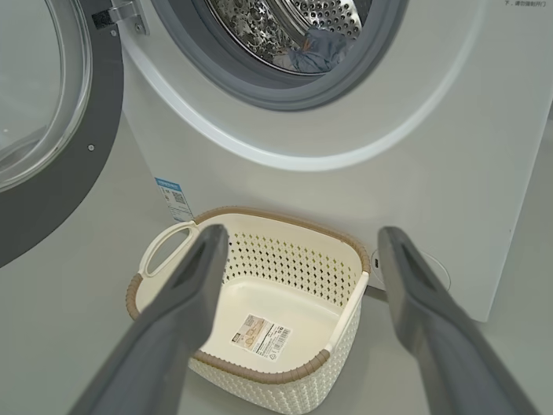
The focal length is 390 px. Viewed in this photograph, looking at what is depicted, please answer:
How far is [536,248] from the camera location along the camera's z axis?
65.7 centimetres

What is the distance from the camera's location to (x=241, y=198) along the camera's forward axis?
621 millimetres

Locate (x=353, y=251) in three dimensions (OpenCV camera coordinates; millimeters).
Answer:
(104, 60, 520)

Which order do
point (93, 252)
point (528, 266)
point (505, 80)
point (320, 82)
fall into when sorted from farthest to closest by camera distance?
point (93, 252)
point (528, 266)
point (320, 82)
point (505, 80)

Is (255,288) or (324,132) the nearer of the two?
(324,132)

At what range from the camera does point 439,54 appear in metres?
0.369

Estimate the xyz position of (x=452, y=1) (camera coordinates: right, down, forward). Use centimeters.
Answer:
(15.4, -18.1, 34.2)

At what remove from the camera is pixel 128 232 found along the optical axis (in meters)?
0.879

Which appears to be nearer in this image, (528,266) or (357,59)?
(357,59)

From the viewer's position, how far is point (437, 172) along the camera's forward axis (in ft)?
1.394

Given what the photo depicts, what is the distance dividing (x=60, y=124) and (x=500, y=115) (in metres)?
0.489

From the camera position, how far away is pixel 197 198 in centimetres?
68.5

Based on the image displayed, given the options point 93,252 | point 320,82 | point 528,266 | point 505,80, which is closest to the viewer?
point 505,80

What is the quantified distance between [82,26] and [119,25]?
0.276ft

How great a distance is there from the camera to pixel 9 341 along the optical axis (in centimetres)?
67.5

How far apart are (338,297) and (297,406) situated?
0.577 feet

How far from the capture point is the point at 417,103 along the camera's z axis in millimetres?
405

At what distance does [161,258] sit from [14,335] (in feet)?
1.162

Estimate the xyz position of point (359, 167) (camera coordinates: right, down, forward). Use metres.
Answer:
(0.101, -0.049, 0.470)

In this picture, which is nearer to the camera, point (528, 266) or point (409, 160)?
point (409, 160)

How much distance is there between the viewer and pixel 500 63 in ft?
1.093

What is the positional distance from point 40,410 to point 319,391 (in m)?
0.426

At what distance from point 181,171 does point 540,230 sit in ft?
2.155
